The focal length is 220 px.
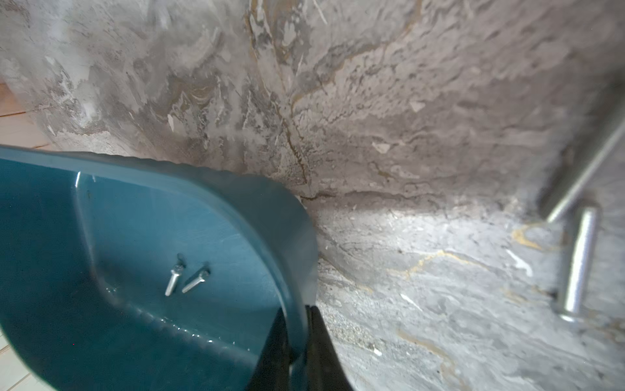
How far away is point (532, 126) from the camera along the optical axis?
6.7cm

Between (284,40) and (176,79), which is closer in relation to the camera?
(284,40)

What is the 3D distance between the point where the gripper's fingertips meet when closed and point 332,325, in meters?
0.10

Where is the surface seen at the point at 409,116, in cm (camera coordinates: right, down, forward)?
(4.2, -2.7, 8.3)

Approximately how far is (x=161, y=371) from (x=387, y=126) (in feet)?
0.75

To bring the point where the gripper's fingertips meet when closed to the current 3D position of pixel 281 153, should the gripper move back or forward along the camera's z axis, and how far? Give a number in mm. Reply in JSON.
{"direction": "forward", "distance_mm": 30}

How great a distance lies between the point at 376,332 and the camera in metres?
0.15

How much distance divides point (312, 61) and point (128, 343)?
9.76 inches

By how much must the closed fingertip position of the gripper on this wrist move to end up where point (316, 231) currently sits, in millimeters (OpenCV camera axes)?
(9, -29, 41)

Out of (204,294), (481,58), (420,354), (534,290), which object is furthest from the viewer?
(204,294)

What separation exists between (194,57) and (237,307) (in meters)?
0.16

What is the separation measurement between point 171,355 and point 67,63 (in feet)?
0.92

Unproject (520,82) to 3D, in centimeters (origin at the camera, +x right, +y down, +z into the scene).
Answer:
(6.5, -3.0, 6.4)

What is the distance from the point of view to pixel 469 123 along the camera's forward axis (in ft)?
0.24

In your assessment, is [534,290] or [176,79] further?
[176,79]

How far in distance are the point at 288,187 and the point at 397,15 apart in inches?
3.51

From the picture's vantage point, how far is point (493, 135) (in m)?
0.07

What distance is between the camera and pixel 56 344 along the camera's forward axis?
6.73 inches

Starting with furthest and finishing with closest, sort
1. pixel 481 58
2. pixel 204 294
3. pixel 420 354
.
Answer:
pixel 204 294 > pixel 420 354 > pixel 481 58

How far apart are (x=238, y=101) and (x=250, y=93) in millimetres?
11

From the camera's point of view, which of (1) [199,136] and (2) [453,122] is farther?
(1) [199,136]

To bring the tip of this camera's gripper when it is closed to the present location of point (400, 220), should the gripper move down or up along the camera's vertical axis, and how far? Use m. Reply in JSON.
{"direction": "up", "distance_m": 0.039}

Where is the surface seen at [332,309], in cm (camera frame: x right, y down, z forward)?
(2.4, 8.3, 16.7)

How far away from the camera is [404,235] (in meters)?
0.11

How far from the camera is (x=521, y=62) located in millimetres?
63

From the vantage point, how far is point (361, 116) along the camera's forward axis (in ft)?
0.30

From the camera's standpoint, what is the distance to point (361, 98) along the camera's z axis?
0.09 m
